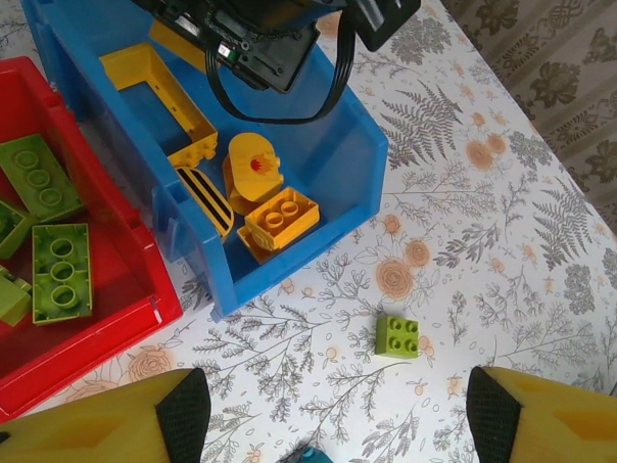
Input: In a top-bottom mirrored copy of this photo, which side shows the green lego at <62, 296>, left or right?
Output: left
Input: Would a sideways shift to the camera's right take the gripper away from or toward the green lego at <62, 296>?
Output: away from
